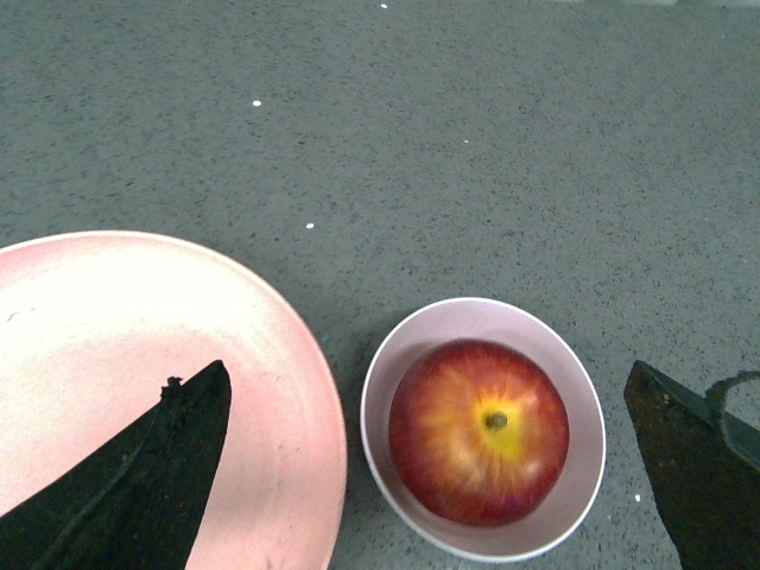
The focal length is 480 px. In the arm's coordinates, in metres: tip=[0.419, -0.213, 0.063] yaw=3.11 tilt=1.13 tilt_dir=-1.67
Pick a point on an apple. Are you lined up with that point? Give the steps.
Apple: pixel (479, 432)
Spot straight below the gripper: (349, 500)
Gap right in the image ≈ 0.046 m
Gap up in the image ≈ 0.020 m
Image right, in the arm's axes = (cos(yaw), sin(yaw)) = (cos(3.11), sin(3.11)) = (-1.000, 0.032)
Image up, in the arm's axes = (-sin(yaw), cos(yaw)) = (-0.032, -1.000)
Move = gap right * image right + gap up * image up = 0.046 * (-1.000, 0.032) + 0.020 * (-0.032, -1.000) = (-0.047, -0.019) m
Target = tip + move = (0.419, -0.213) + (-0.047, -0.019) = (0.372, -0.232) m
Length of the move = sqrt((-0.047)^2 + (-0.019)^2) = 0.051 m
Lined up (within 0.02 m)? 0.051 >= 0.02, so no
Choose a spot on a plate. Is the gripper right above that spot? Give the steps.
Plate: pixel (109, 314)
Spot straight below the gripper: (349, 500)
Gap right in the image ≈ -0.128 m
Gap up in the image ≈ 0.082 m
Image right, in the arm's axes = (cos(yaw), sin(yaw)) = (cos(3.11), sin(3.11)) = (-1.000, 0.032)
Image up, in the arm's axes = (-sin(yaw), cos(yaw)) = (-0.032, -1.000)
Move = gap right * image right + gap up * image up = -0.128 * (-1.000, 0.032) + 0.082 * (-0.032, -1.000) = (0.125, -0.086) m
Target = tip + move = (0.419, -0.213) + (0.125, -0.086) = (0.544, -0.299) m
Length of the move = sqrt(0.125^2 + (-0.086)^2) = 0.152 m
Lined up (within 0.02 m)? 0.152 >= 0.02, so no
